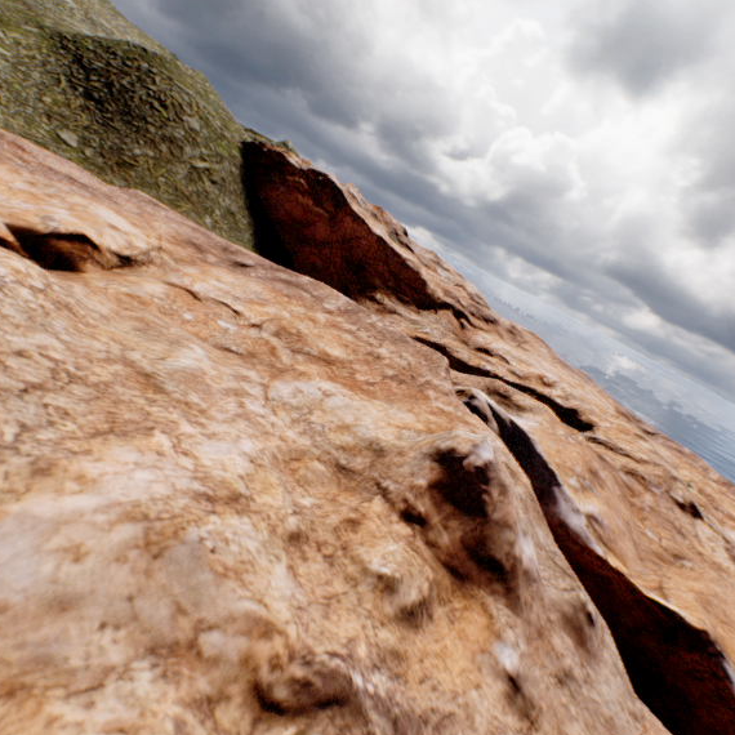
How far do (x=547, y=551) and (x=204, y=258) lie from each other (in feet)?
75.9

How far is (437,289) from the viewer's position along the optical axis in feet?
144

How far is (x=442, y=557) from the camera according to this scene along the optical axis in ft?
40.5

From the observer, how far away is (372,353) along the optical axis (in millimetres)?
22532

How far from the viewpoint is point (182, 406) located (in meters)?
12.4

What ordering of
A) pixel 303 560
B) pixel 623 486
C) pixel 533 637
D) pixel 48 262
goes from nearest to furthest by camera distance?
pixel 303 560
pixel 533 637
pixel 48 262
pixel 623 486

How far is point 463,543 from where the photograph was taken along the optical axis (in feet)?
42.0

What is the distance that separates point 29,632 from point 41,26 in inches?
2110

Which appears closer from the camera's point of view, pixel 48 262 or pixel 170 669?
pixel 170 669

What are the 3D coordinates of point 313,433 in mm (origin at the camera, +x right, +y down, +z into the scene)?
(-1983, 2478, 15426)

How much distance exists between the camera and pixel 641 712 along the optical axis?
13.1 m

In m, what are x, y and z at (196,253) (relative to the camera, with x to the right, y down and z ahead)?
(-10.02, -6.71, 24.46)

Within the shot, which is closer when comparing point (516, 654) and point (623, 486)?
point (516, 654)

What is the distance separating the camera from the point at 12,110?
87.5 feet

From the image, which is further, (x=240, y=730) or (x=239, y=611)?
(x=239, y=611)

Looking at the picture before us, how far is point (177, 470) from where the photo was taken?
985cm

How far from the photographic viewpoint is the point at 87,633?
6.55 metres

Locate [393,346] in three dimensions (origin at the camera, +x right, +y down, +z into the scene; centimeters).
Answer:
(156, -124, 2406)

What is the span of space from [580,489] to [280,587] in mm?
17505

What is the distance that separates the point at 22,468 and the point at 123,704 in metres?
4.63

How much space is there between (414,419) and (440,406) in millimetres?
2334

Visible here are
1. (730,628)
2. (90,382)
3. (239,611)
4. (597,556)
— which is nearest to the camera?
(239,611)

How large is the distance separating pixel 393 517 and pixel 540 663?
555 centimetres
